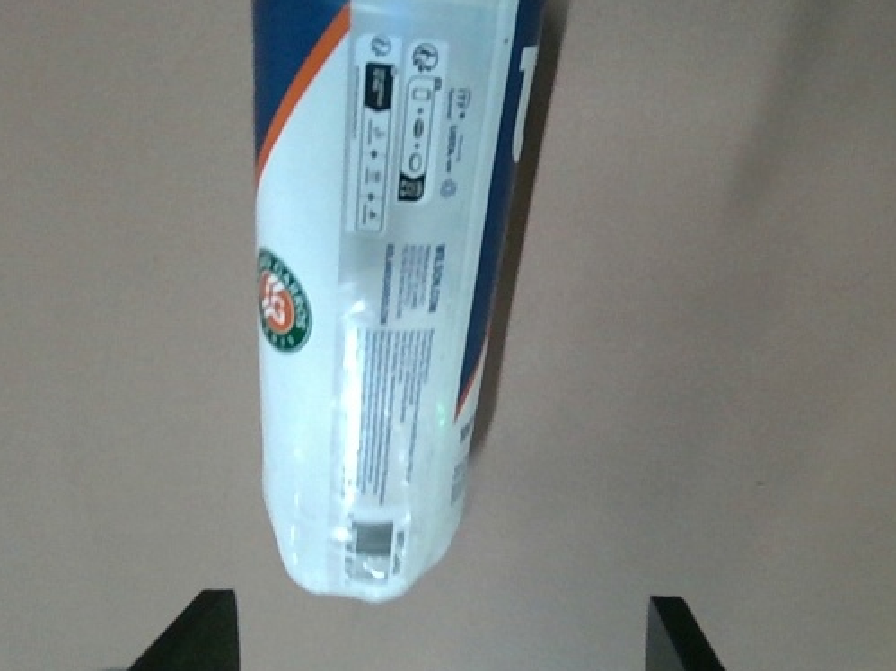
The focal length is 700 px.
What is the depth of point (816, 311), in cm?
24.9
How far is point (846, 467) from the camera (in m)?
0.283
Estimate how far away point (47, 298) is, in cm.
28.0
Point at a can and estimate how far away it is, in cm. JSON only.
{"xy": [395, 43], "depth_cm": 14.9}
